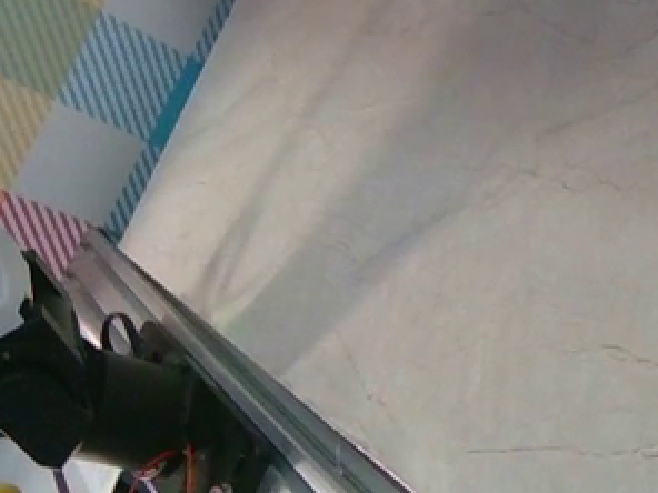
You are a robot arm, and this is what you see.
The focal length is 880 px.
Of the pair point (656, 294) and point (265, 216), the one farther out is point (265, 216).
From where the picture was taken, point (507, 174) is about 403 millimeters away.
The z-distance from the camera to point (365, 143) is 510 millimeters.
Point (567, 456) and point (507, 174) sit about 138 millimeters from each other.
